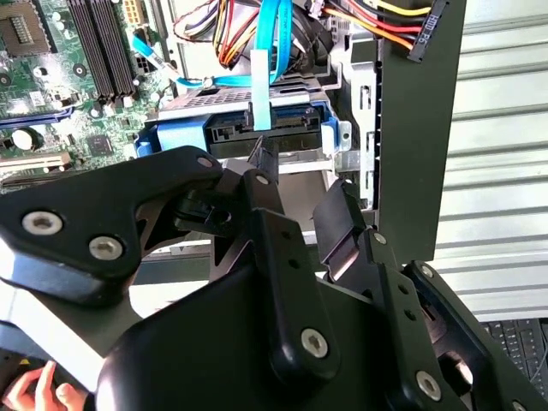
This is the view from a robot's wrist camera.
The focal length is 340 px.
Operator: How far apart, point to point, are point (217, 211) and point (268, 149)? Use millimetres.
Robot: roughly 50 mm
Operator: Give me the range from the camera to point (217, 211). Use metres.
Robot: roughly 0.11 m
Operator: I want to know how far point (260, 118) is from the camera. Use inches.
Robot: roughly 6 in
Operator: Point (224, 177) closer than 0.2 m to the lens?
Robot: yes
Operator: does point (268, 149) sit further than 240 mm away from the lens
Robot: no
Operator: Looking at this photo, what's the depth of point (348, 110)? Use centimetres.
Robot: roughly 19 cm
